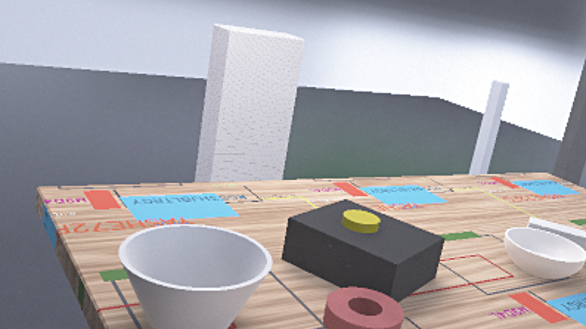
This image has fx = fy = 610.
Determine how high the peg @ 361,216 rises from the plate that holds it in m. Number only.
0.010
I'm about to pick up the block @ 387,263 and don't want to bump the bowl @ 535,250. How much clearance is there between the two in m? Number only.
0.114
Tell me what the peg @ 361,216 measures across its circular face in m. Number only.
0.040
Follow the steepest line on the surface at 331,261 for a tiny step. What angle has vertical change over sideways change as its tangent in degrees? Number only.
90
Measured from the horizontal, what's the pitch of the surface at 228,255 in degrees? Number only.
66
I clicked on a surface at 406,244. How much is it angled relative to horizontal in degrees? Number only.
0
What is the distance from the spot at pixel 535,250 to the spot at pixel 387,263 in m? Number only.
0.300
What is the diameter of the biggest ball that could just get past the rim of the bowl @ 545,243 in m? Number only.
0.095
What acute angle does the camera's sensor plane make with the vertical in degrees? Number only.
16
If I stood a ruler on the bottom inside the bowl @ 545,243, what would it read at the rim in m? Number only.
0.026
